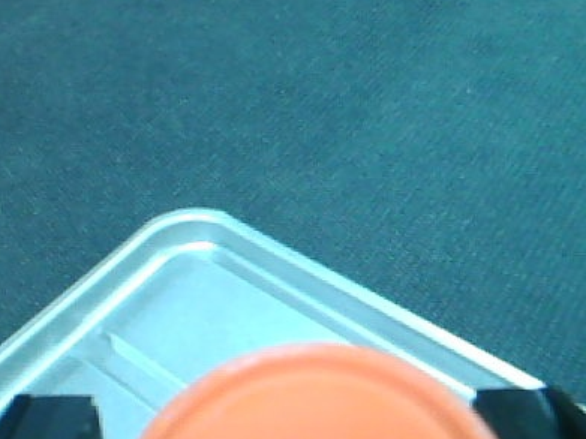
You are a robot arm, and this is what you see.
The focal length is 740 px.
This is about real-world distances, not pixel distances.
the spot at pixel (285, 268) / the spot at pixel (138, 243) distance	2 inches
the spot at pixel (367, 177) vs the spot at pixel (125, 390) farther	the spot at pixel (367, 177)
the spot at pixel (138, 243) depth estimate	9 inches
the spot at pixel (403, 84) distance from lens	11 inches
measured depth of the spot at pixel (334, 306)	8 inches
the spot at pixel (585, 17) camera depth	12 inches
